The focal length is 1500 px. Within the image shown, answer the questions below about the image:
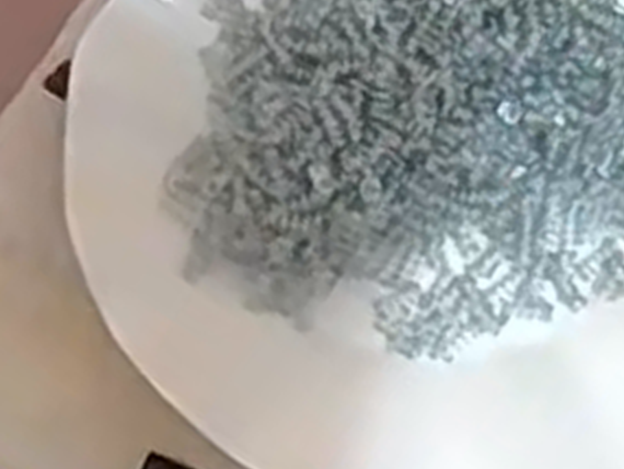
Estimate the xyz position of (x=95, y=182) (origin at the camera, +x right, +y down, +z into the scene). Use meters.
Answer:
(-0.054, -0.013, 0.375)

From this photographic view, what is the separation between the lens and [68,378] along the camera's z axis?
14.76 inches

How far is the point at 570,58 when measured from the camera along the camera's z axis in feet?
1.290

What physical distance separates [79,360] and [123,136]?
0.058 meters

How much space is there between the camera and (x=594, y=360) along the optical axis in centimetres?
37.4

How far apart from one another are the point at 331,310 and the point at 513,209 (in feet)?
0.176

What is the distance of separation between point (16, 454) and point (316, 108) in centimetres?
11.5

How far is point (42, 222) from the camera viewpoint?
393mm

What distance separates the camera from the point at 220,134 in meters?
0.393

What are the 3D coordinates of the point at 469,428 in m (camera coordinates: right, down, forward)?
(0.038, 0.047, 0.367)

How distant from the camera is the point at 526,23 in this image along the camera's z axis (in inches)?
15.52

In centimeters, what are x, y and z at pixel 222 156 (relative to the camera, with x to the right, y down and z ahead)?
(-2.3, -2.0, 39.1)

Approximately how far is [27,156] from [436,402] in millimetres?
127

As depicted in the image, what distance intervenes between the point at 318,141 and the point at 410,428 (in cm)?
7.7

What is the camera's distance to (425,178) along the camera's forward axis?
0.387 metres

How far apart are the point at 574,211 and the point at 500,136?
27 mm

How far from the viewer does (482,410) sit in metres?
0.370

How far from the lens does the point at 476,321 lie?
38.4 centimetres
